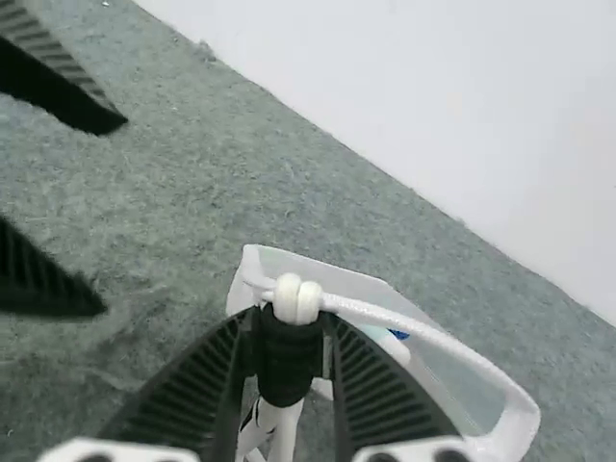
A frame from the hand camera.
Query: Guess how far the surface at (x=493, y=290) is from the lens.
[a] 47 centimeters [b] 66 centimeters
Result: [a] 47 centimeters
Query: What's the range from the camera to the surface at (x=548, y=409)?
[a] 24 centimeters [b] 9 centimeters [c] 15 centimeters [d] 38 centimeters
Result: [d] 38 centimeters
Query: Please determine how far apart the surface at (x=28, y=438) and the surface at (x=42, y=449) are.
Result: 1 centimeter.
